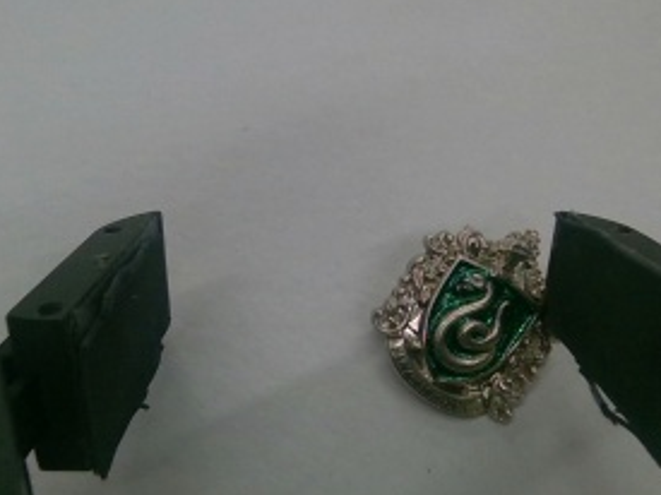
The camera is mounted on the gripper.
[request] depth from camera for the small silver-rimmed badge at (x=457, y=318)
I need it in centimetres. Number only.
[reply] 10.8
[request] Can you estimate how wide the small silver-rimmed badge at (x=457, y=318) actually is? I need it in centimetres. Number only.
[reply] 3.4
